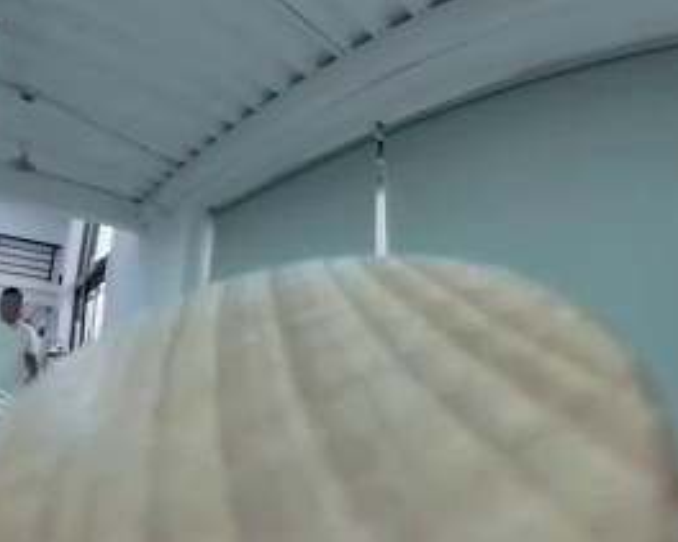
Input: Depth of pixel 234,147 minus depth of pixel 432,39? [m] Round it. Reply in plain English.
Output: Roughly 1.0 meters.
Input: Give me the range from the camera to pixel 268,175. [m] Round it. Reply in plain English.
Output: I'd say 2.8 meters.
Input: How far does the camera sit from pixel 527,237? [m] Round it. Reply in plain English.
Output: I'd estimate 1.4 meters.
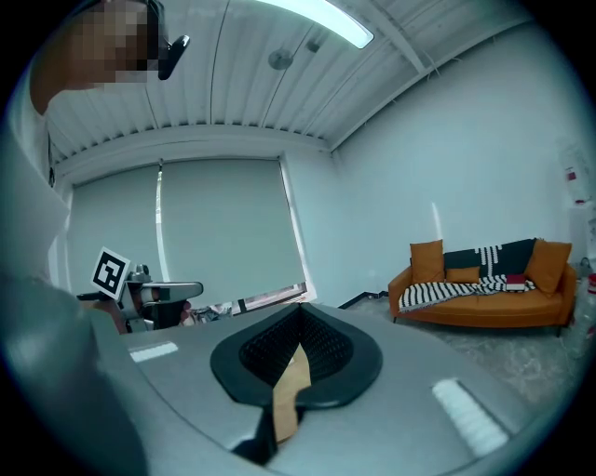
Input: Depth of pixel 314,166 minus depth of pixel 386,162? [m] Round it. Reply in plain English.
Output: Roughly 0.5 meters.
Input: Give me the range from the camera to pixel 221,215. [m] Round it. Reply in plain English.
Output: I'd say 1.6 meters.
Input: How far does the camera sit from pixel 261,177? [m] Round it. Reply in plain English.
Output: I'd estimate 2.0 meters.
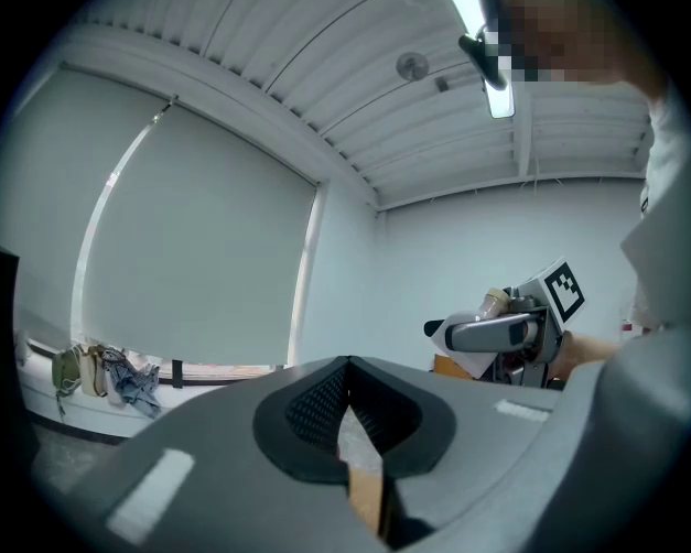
Input: Depth of pixel 363,173 minus depth of pixel 331,145? [m] Round it. Reply in plain English.
Output: Roughly 0.4 meters.
Input: Give me the range from the camera to pixel 409,213. [m] Round it. Reply in plain English.
Output: I'd say 2.2 meters.
Input: How far does the camera sit from pixel 423,224? [m] Round it. Reply in plain English.
Output: I'd estimate 2.0 meters.
